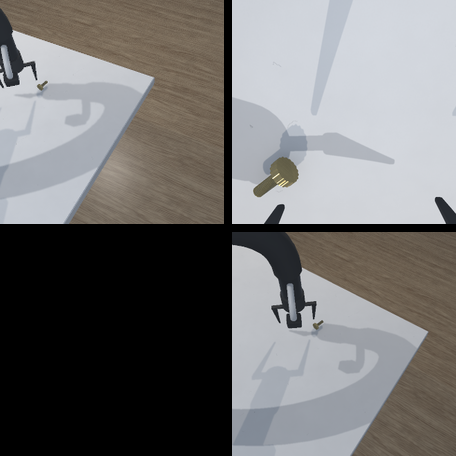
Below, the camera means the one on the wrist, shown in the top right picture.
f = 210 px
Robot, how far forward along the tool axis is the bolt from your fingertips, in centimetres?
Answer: 1.4 cm
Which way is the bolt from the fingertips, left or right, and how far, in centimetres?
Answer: left 4.9 cm
